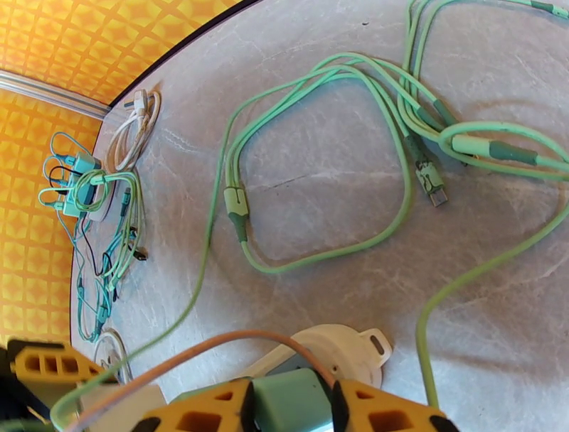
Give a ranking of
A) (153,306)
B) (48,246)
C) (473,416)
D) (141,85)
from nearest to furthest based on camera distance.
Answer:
(473,416) < (153,306) < (141,85) < (48,246)

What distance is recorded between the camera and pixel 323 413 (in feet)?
0.302

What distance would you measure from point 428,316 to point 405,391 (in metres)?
0.041

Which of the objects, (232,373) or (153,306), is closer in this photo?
(232,373)

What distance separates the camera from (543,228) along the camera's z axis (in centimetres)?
10.0

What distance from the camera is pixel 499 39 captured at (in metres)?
0.115

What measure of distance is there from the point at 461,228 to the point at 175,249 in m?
0.232

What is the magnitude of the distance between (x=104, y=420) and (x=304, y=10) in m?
0.331

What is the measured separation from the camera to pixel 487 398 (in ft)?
0.333

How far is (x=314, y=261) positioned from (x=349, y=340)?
0.180 feet

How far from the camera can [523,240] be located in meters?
0.106

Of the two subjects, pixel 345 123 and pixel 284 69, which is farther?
pixel 284 69

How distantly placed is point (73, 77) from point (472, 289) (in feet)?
2.526

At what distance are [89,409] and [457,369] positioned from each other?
174 millimetres

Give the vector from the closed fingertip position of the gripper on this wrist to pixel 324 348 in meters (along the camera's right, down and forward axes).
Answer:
(0.011, 0.003, 0.038)

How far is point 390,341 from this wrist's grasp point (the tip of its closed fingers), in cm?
6.6

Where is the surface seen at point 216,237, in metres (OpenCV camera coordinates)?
(-0.060, 0.004, 0.226)

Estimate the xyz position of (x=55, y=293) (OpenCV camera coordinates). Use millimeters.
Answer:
(-587, 148, 531)

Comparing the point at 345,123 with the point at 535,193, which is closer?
the point at 535,193

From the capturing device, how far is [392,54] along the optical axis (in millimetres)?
159

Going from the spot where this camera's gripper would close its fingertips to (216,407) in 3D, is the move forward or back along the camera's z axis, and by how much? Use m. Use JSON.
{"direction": "back", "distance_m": 0.022}

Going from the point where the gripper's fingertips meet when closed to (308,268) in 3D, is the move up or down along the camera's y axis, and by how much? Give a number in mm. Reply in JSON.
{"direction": "up", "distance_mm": 28}

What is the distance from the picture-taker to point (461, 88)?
131 millimetres

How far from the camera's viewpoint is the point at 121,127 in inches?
15.66

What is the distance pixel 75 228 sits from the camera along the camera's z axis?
1.541ft

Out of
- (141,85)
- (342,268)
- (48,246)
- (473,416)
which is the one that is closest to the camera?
(473,416)

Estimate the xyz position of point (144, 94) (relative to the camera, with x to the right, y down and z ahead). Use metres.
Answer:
(-0.215, -0.196, 0.351)
